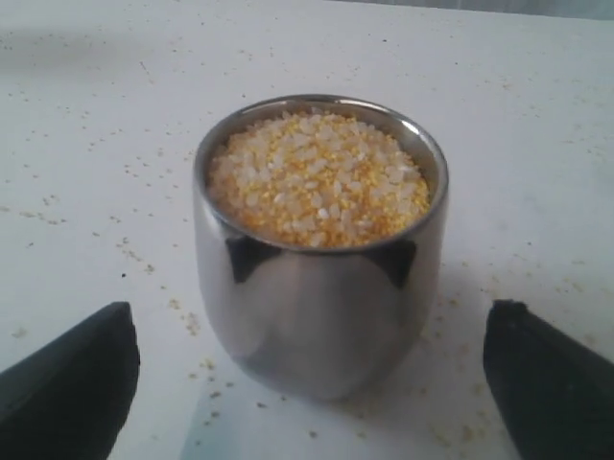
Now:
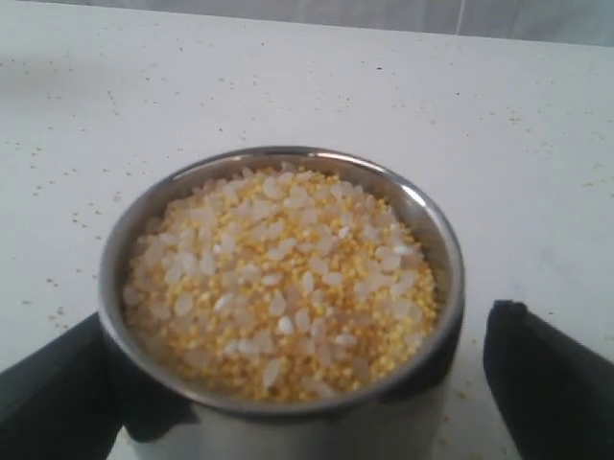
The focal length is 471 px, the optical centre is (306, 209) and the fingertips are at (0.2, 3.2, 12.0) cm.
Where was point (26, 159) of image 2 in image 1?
[77, 121]
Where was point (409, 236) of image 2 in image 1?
[410, 160]
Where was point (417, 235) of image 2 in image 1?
[416, 160]
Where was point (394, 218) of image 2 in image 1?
[399, 148]
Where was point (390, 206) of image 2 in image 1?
[396, 140]
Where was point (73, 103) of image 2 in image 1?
[110, 72]
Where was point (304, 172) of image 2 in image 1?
[329, 114]
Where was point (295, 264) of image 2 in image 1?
[327, 176]
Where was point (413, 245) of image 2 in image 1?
[412, 167]
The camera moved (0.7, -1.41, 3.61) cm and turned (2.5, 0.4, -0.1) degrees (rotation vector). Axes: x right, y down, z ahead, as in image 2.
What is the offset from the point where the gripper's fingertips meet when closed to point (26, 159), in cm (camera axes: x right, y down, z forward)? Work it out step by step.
Same point in image 1: (77, 121)
Lens distortion: small
Corrected for the turn = (77, 121) rotated by (-2.5, -0.4, 0.1) degrees = (75, 141)
Parallax in x = 75 - 26 = 49 px
Pixels from centre = 75 - 306 = -231 px
Depth = (focal length * move right - pixels from centre * move ahead) / parallax = (471 * 0.7 - (-231) * 3.61) / 49 = (329.7 - (-833.91)) / 49 = 1163.61 / 49 = 23.7 cm
Right of the camera: about -13.9 cm
Down from the camera: about -2.5 cm
Offset = (right, down, depth) - fingertips = (-13.9, -2.5, 23.7) - (0.2, 3.2, 12.0) = (-14.1, -5.7, 11.7) cm
Would the fingertips close on that exact spot? no
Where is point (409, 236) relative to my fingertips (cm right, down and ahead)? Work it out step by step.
Same point in image 1: (410, 160)
Lens distortion: small
Corrected for the turn = (410, 160) rotated by (-2.5, -0.4, 0.1) degrees = (406, 181)
Parallax in y = 181 - 236 = -55 px
Pixels from centre = 181 - 209 = -28 px
Depth = (focal length * move down - pixels from centre * move ahead) / parallax = (471 * (-1.41) - (-28) * 3.61) / (-55) = (-664.11 - (-101.08)) / (-55) = -563.03 / (-55) = 10.2 cm
Right of the camera = (x - centre x) * depth / focal length = (409 - 306) * 10.2 / 471 = 2.2 cm
Down from the camera = (y - centre y) * depth / focal length = (236 - 209) * 10.2 / 471 = 0.6 cm
Offset = (right, down, depth) - fingertips = (2.2, 0.6, 10.2) - (0.2, 3.2, 12.0) = (2.0, -2.6, -1.8) cm
Would the fingertips close on that exact spot? no
